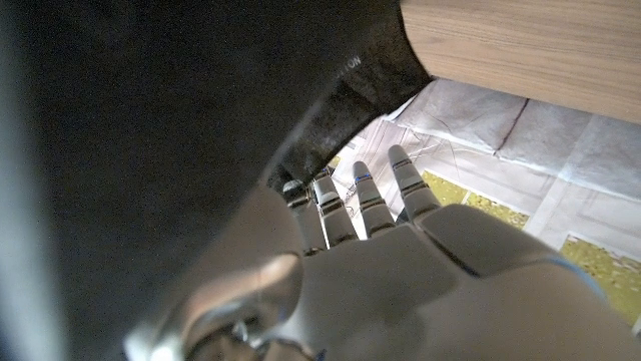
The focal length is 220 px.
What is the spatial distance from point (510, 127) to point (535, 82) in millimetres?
63

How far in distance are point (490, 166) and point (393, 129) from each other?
186 mm

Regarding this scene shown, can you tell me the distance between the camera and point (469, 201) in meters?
0.358

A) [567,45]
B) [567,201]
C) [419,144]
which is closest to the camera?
[567,45]

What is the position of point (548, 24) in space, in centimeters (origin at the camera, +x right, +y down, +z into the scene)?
(25.4, -16.2, 24.3)

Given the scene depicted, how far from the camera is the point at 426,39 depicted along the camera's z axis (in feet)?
1.203

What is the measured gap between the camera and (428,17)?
0.327m

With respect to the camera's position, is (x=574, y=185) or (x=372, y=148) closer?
(x=574, y=185)

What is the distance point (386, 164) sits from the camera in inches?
18.08

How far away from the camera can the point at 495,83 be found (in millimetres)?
358

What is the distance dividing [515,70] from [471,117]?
0.277 feet

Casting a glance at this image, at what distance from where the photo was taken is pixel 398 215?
412mm

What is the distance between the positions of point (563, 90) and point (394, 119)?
244 millimetres

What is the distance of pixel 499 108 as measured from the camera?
1.214ft

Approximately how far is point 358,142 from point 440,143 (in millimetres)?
173

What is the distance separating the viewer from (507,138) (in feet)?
1.155

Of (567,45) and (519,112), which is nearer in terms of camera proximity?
(567,45)

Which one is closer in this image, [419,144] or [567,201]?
[567,201]

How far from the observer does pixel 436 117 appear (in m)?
0.426

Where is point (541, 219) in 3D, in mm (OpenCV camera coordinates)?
(310, 41, 306)

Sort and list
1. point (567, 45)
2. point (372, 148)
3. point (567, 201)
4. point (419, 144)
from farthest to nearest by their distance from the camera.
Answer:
point (372, 148), point (419, 144), point (567, 201), point (567, 45)

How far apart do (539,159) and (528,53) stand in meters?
0.137

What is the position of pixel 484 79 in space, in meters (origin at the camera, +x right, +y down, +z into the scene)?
(0.276, -0.160, 0.365)
